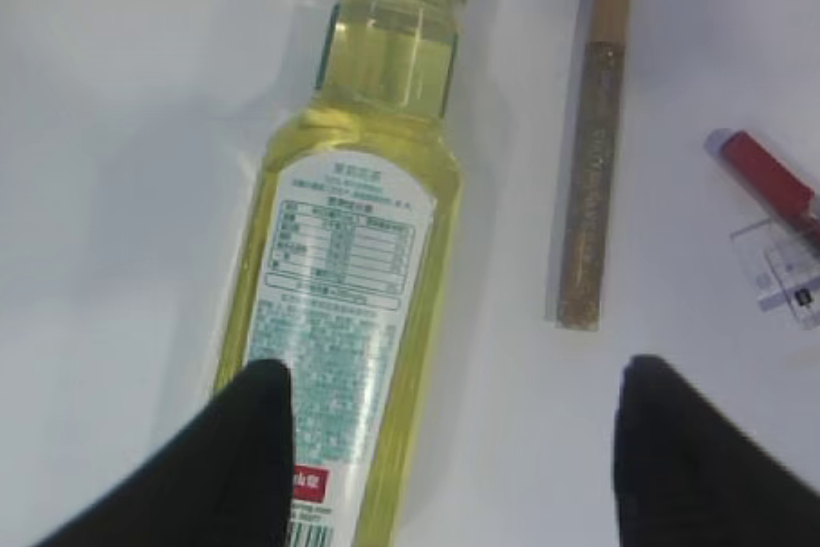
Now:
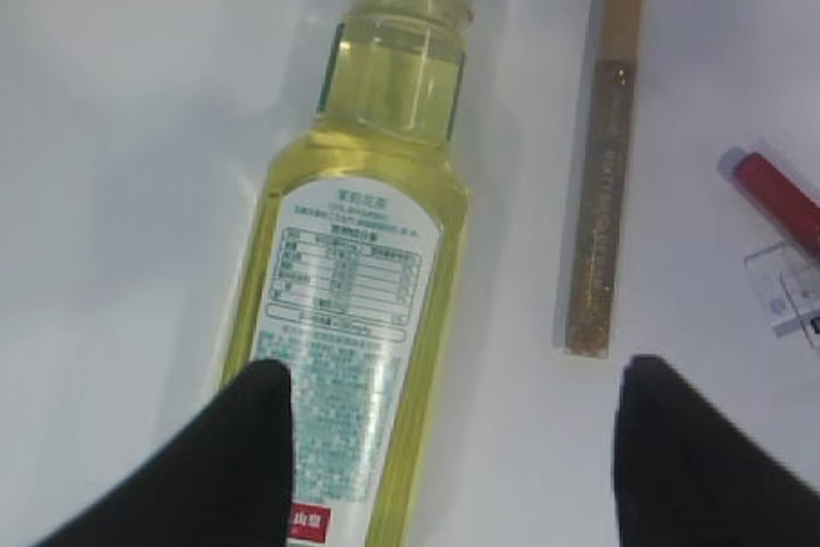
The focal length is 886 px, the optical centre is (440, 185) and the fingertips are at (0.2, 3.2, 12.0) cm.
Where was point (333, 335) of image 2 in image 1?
[330, 303]
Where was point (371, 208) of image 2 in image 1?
[366, 181]
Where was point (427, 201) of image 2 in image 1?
[421, 175]
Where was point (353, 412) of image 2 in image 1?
[349, 377]
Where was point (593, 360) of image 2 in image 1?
[583, 333]
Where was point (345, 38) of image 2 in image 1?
[341, 19]
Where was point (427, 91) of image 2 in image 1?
[420, 70]
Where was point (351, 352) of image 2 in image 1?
[347, 320]
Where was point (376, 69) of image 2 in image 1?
[372, 49]
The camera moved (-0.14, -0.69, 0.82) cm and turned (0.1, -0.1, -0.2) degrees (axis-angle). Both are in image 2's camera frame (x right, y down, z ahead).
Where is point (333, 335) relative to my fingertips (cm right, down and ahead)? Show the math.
In image 1: (330, 303)
Lens distortion: small
With the camera's turn undone = (330, 303) rotated by (-0.1, 0.1, 0.2) degrees = (331, 304)
Disparity in y = 304 - 335 = -31 px
Pixels from centre = 304 - 185 = 119 px
Depth = (focal length * move down - pixels from centre * move ahead) / disparity = (886 * (-0.69) - 119 * 0.82) / (-31) = (-611.34 - 97.58) / (-31) = -708.92 / (-31) = 22.9 cm
Right of the camera = (x - centre x) * depth / focal length = (333 - 440) * 22.9 / 886 = -2.8 cm
Down from the camera = (y - centre y) * depth / focal length = (335 - 185) * 22.9 / 886 = 3.9 cm
From the fingertips = (right, down, depth) - fingertips = (-2.8, 3.9, 22.9) - (0.2, 3.2, 12.0) = (-3.0, 0.7, 10.9) cm
Would closing now pinch that exact spot? no
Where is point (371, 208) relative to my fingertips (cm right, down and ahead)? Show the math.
In image 1: (366, 181)
Lens distortion: small
With the camera's turn undone = (366, 181) rotated by (-0.1, 0.1, 0.2) degrees = (368, 182)
Disparity in y = 182 - 208 = -26 px
Pixels from centre = 182 - 185 = -3 px
Depth = (focal length * move down - pixels from centre * move ahead) / disparity = (886 * (-0.69) - (-3) * 0.82) / (-26) = (-611.34 - (-2.46)) / (-26) = -608.88 / (-26) = 23.4 cm
Right of the camera = (x - centre x) * depth / focal length = (371 - 440) * 23.4 / 886 = -1.8 cm
Down from the camera = (y - centre y) * depth / focal length = (208 - 185) * 23.4 / 886 = 0.6 cm
From the fingertips = (right, down, depth) - fingertips = (-1.8, 0.6, 23.4) - (0.2, 3.2, 12.0) = (-2.0, -2.6, 11.4) cm
Would closing now pinch that exact spot? no
